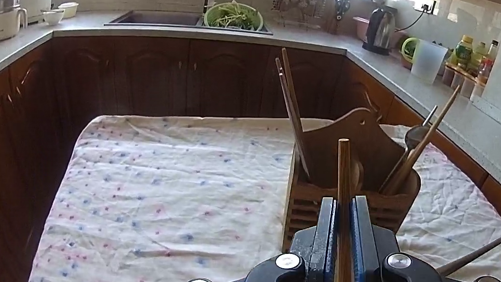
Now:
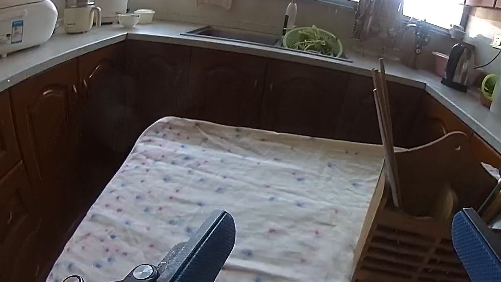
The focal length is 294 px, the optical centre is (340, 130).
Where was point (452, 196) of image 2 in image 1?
[358, 168]
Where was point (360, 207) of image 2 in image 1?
[283, 180]
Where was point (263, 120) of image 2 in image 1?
[190, 101]
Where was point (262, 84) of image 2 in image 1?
[186, 66]
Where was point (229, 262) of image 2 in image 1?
[173, 248]
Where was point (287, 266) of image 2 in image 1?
[224, 244]
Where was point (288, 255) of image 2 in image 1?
[223, 233]
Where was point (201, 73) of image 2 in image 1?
[127, 62]
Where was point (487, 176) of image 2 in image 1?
[394, 146]
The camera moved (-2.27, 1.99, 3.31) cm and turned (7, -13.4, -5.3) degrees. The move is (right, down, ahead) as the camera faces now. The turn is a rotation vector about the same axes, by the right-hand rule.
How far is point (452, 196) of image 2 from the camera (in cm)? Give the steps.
Match in image 1: (358, 168)
Lens distortion: too large to triangulate
Depth by eye ≈ 26.7 cm
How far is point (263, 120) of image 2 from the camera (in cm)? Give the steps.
Match in image 1: (190, 101)
Lens distortion: too large to triangulate
Depth by eye ≈ 130.2 cm
